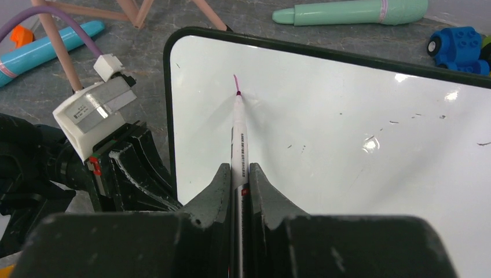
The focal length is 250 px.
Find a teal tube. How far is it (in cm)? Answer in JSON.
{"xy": [385, 11], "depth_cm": 39.0}
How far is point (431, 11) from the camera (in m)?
0.405
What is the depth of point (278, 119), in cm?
18.6
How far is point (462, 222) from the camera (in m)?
0.186
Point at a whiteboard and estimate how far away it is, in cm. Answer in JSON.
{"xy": [367, 134], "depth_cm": 17.3}
